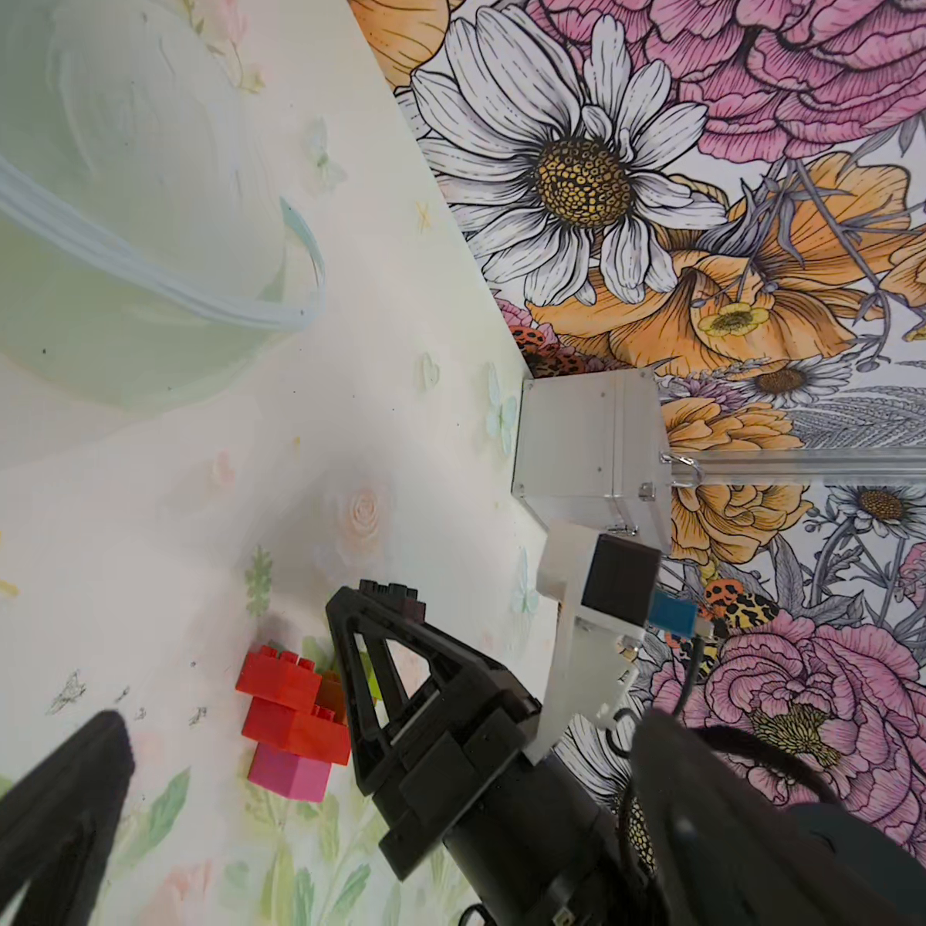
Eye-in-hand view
Prompt: How far do the fingertips need to slide left or right to match up with the pink brick located at column 296, row 776?
Options: left: 5cm | right: 5cm
Response: left: 5cm

Prompt: How far must the jaws travel forward to reach the level of the pink brick located at column 296, row 776?
Options: 8cm | 11cm
Response: 11cm

